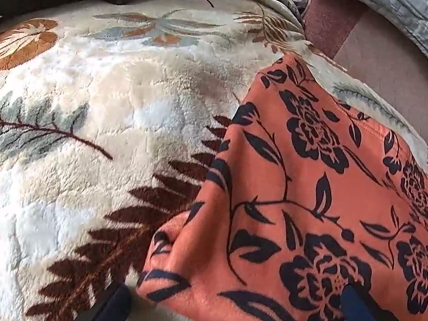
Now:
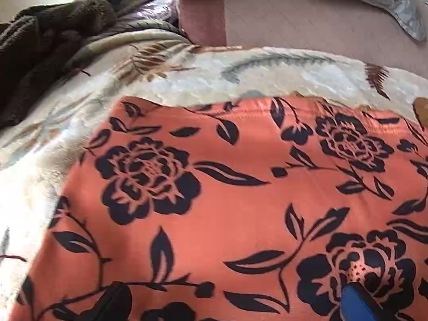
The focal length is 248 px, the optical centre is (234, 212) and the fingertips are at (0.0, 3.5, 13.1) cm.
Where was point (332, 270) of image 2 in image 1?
[413, 254]
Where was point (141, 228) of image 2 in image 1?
[312, 166]
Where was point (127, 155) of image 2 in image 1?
[300, 106]
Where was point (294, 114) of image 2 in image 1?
[397, 150]
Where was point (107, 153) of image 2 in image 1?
[285, 92]
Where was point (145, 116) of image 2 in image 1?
[308, 83]
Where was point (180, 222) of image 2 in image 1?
[336, 178]
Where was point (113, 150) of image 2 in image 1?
[289, 94]
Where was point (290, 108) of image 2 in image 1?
[397, 144]
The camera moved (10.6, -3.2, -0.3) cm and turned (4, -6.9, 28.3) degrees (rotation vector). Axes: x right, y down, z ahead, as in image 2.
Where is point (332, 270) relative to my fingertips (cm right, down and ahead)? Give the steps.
Same point in image 1: (413, 254)
Lens distortion: too large to triangulate
Estimated depth ≈ 12.2 cm
Right of the camera ≈ 5.2 cm
Down from the camera ≈ 3.1 cm
From the fingertips = (right, down, depth) - fingertips = (5.2, 3.1, 12.2) - (0.0, 3.5, 13.1) = (5.2, -0.4, -0.9) cm
Between the fingers? no
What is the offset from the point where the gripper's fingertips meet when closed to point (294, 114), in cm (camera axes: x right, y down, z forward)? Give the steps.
Same point in image 1: (397, 150)
Lens distortion: too large to triangulate
Estimated depth ≈ 19.7 cm
Right of the camera ≈ 5.1 cm
Down from the camera ≈ -8.4 cm
From the fingertips = (right, down, depth) - fingertips = (5.1, -8.4, 19.7) - (0.0, 3.5, 13.1) = (5.1, -11.9, 6.6) cm
Between the fingers? no
